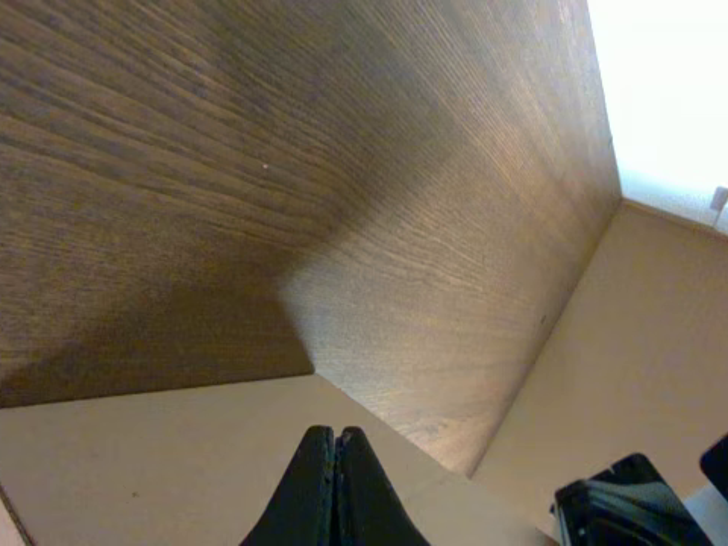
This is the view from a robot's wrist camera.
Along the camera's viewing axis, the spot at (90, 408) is 0.177 m out.
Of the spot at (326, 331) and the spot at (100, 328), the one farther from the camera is the spot at (326, 331).
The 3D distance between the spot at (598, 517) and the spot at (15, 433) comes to 0.233 m.
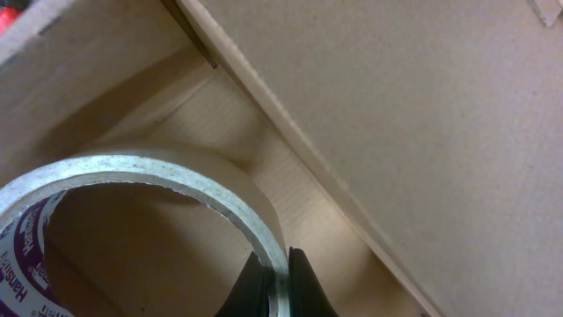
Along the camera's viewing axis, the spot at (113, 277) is 0.157 m out.
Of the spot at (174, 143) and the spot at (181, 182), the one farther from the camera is the spot at (174, 143).
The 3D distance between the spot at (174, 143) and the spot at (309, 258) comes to 0.097 m.
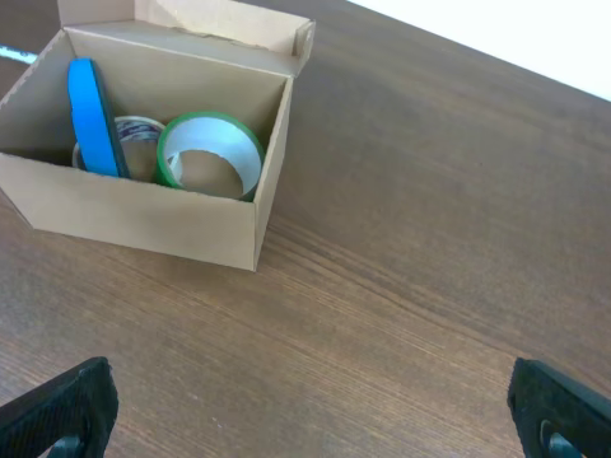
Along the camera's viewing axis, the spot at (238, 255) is 0.336 m out.
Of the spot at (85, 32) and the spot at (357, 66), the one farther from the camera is the spot at (357, 66).
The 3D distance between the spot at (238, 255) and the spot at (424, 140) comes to 0.261 m.
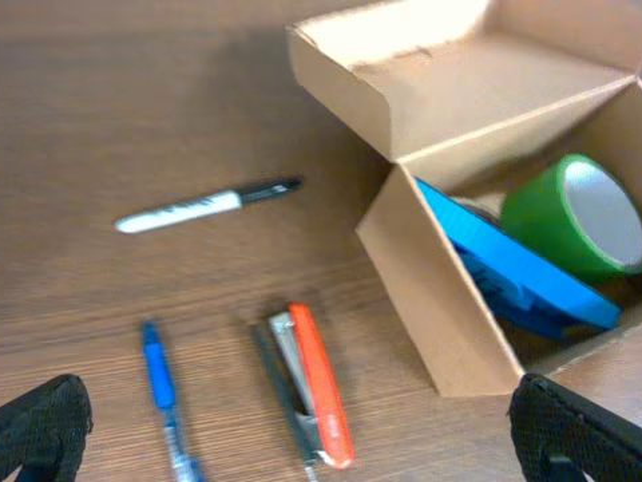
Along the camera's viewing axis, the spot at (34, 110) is 0.335 m out.
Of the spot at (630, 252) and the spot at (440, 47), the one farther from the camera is the spot at (440, 47).
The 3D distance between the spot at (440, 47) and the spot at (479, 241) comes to 0.187 m.
